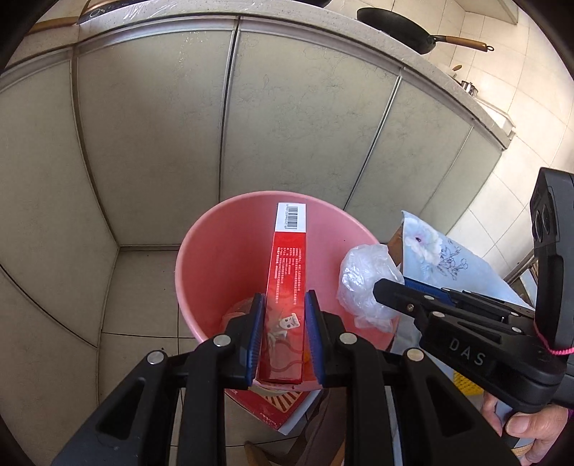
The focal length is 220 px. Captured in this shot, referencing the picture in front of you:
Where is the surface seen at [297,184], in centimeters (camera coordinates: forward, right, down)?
(59.3, 3.2, -16.2)

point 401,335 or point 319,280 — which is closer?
point 401,335

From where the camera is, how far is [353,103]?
0.430 meters

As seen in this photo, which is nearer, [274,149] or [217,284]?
[217,284]

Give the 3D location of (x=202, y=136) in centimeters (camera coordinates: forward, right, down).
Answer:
(43.3, -18.8, -24.1)

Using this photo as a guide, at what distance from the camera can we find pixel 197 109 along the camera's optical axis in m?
0.379

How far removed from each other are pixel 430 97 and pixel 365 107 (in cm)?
21.9

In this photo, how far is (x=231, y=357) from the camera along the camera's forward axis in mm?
73

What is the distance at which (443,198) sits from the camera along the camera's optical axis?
0.755 metres

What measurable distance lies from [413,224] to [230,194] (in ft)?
1.495

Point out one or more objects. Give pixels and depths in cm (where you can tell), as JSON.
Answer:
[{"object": "black pan", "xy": [398, 27]}, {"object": "pink bucket", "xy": [212, 251], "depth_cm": 23.8}, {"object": "crumpled clear plastic bag", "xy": [366, 280]}, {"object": "red flat package", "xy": [276, 404], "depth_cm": 29.2}, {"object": "long red box", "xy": [287, 272], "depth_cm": 13.6}]

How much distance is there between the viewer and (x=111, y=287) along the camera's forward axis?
1.811 ft

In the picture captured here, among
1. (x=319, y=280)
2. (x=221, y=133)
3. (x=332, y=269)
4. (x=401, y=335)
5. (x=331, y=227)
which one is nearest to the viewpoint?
(x=401, y=335)

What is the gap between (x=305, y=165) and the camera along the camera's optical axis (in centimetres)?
55.1

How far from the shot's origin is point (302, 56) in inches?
13.02

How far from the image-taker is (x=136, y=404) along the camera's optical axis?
4.4cm

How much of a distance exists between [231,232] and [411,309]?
0.210 m

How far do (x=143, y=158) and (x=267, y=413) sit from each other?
59.2 cm
